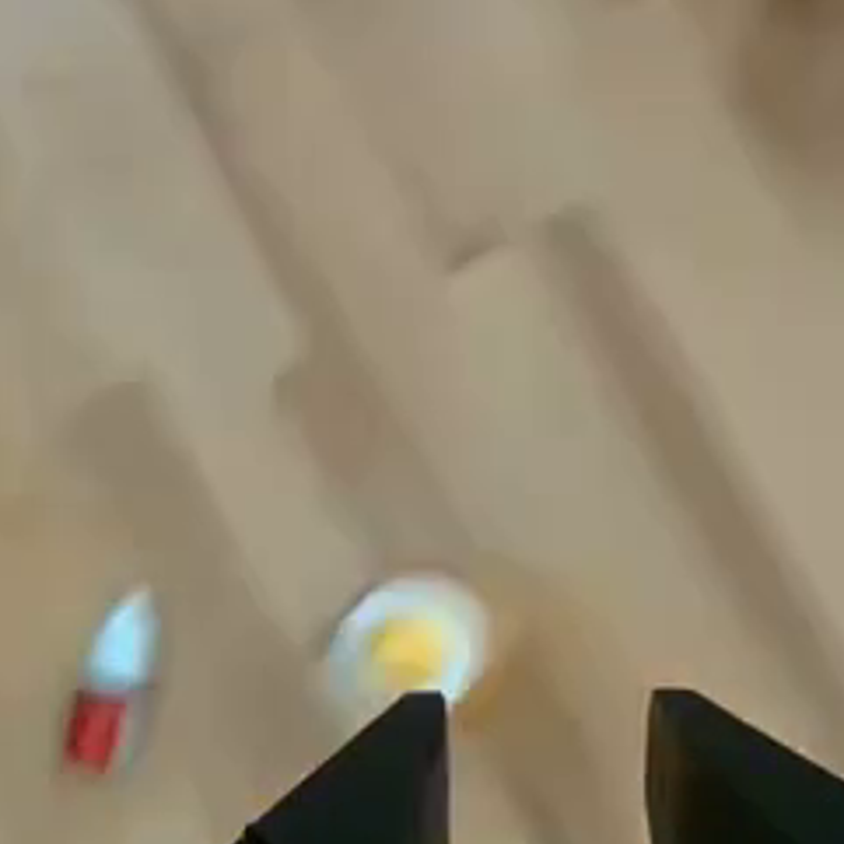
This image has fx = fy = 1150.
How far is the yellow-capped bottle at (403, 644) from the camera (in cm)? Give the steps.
Actual size ~ 4.8 cm
Edges: (318, 660), (487, 630)
Apparent size = sqrt((487 - 318)**2 + (660 - 630)**2) = 172 px
Depth = focal length * actual size / apparent size = 1150 * 4.8 / 172 = 32.1 cm
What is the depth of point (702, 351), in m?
0.309
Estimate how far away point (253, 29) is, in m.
0.323
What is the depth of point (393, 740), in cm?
9.4
